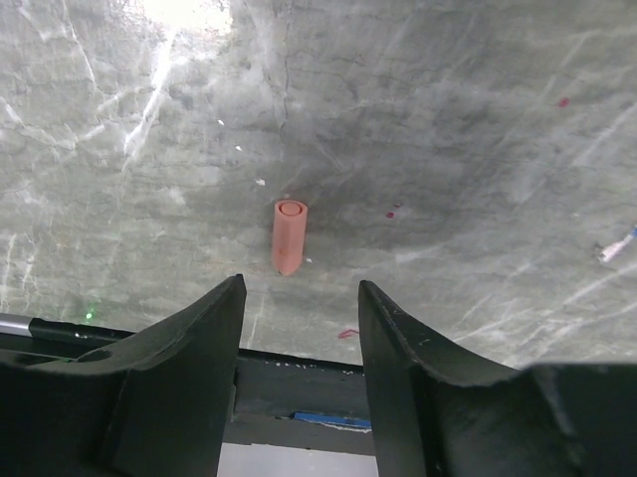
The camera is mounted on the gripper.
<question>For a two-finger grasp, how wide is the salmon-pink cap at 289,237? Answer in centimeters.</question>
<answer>1.2 centimeters.</answer>
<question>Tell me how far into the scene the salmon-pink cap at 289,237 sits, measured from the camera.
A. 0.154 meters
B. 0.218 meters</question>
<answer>A</answer>
